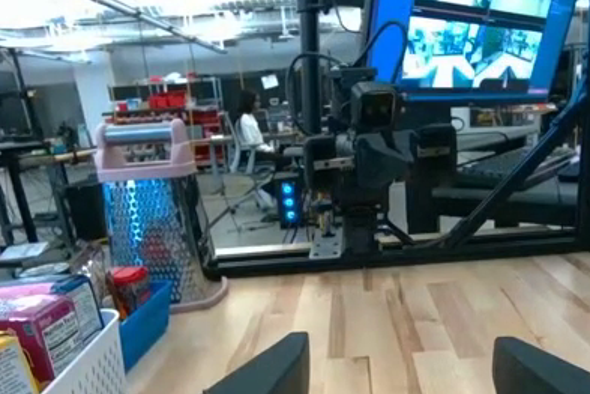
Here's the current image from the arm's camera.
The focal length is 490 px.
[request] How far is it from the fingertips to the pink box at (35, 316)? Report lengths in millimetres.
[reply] 308
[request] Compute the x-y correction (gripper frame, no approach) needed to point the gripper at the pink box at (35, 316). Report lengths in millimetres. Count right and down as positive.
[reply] -225, 83
